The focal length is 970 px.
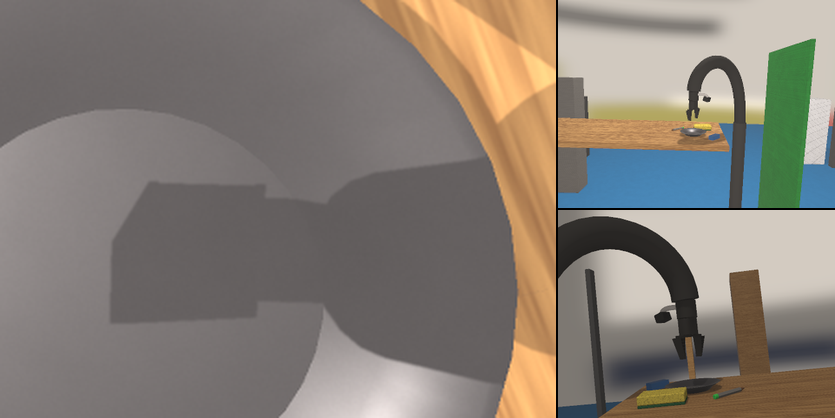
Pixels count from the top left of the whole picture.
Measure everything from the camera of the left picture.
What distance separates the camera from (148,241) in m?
0.192

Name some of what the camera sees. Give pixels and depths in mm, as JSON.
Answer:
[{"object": "plate", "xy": [126, 294], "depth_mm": 194}]

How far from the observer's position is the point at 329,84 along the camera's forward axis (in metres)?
0.180

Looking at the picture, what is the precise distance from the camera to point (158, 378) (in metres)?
0.199

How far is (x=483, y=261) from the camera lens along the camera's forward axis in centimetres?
19.0

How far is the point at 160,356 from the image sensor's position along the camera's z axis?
0.198 metres

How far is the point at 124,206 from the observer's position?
0.189 meters
